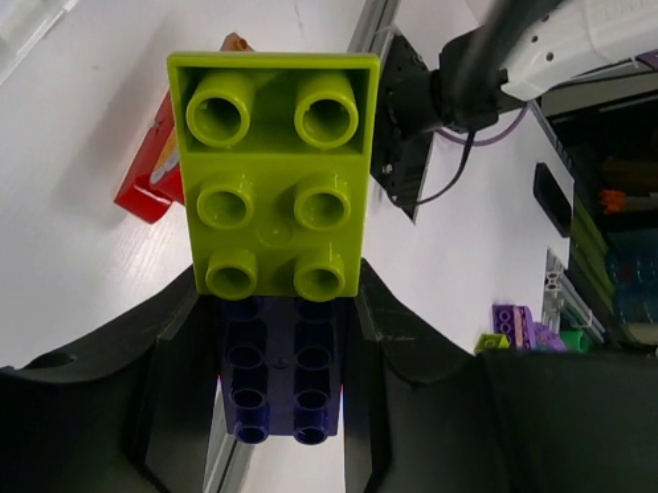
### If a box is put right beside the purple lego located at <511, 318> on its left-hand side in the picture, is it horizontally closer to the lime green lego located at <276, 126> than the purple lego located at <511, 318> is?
yes

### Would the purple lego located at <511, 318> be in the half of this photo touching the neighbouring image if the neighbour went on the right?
yes

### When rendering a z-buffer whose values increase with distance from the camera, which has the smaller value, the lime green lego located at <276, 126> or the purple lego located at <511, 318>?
the lime green lego

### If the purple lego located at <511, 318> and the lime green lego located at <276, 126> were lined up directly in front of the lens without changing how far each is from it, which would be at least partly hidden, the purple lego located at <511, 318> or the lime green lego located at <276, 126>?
the purple lego

